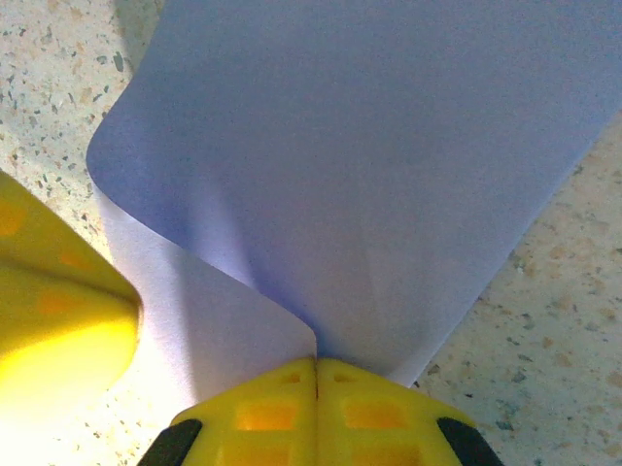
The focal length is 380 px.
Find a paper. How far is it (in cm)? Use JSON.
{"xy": [357, 155], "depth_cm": 8.3}
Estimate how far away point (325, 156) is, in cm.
8.5
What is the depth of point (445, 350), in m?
0.083
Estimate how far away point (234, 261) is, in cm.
9.7
